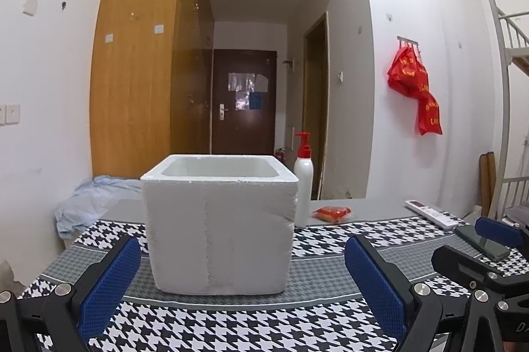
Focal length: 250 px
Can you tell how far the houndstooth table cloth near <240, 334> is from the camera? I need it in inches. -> It's roughly 9.0 in from the lens.
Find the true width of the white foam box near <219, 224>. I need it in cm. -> 17.4 cm or so.
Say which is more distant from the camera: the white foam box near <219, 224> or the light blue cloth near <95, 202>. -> I think the light blue cloth.
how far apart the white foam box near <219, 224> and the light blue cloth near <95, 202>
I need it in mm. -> I'd say 1213 mm.
